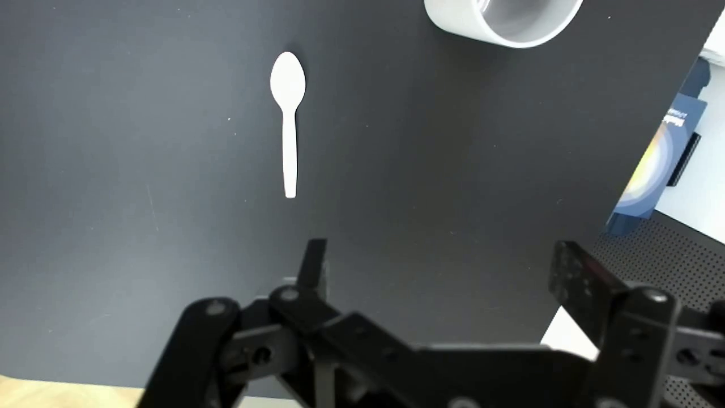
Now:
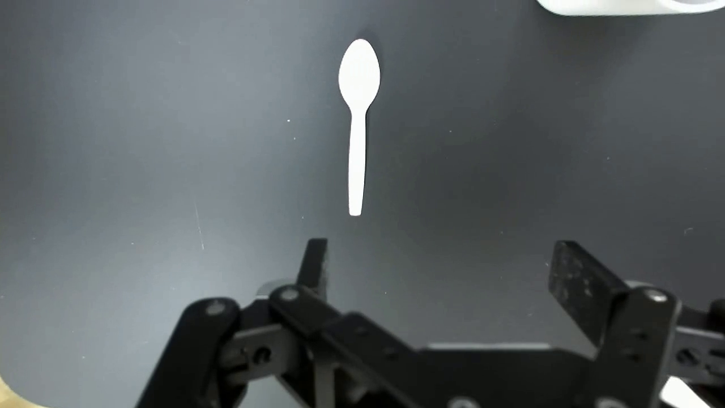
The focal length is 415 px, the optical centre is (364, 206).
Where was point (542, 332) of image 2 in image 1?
[453, 291]
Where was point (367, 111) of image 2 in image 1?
[295, 111]
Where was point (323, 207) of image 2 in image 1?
[262, 193]
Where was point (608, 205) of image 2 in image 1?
[498, 185]
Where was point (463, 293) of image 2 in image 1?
[385, 262]
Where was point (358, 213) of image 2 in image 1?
[293, 196]
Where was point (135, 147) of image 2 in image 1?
[88, 145]
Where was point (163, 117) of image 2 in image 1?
[114, 118]
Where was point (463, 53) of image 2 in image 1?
[374, 63]
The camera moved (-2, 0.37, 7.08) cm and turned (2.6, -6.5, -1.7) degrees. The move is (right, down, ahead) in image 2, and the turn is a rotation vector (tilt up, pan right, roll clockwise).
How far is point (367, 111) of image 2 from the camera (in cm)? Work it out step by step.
Match in image 1: (295, 111)
Lens distortion: small
Corrected for the turn = (295, 111) rotated by (-2.6, 6.5, 1.7) degrees = (346, 130)
Disparity in x = 346 - 367 = -21 px
Pixels from centre = 346 - 364 = -18 px
Depth = (focal length * move right - pixels from centre * move ahead) / disparity = (415 * (-2) - (-18) * 7.08) / (-21) = (-830 - (-127.44)) / (-21) = -702.56 / (-21) = 33.5 cm
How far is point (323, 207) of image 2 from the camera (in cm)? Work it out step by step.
Match in image 1: (262, 193)
Lens distortion: small
Corrected for the turn = (262, 193) rotated by (-2.6, 6.5, 1.7) degrees = (311, 210)
Disparity in x = 311 - 323 = -12 px
Pixels from centre = 311 - 364 = -53 px
Depth = (focal length * move right - pixels from centre * move ahead) / disparity = (415 * (-2) - (-53) * 7.08) / (-12) = (-830 - (-375.24)) / (-12) = -454.76 / (-12) = 37.9 cm
